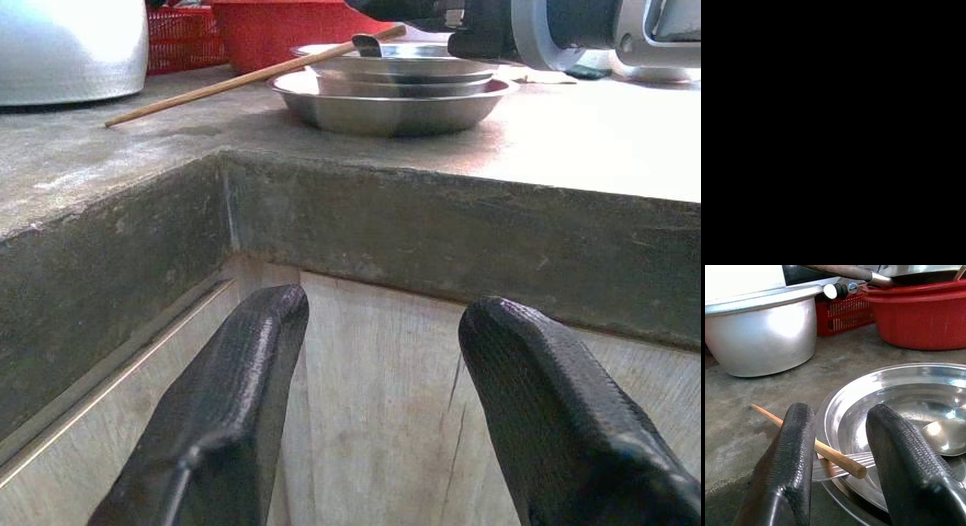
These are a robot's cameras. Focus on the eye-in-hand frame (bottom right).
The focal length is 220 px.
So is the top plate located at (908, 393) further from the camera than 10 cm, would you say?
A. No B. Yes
B
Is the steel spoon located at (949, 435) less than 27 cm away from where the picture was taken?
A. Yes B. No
A
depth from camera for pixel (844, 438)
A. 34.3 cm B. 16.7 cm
B
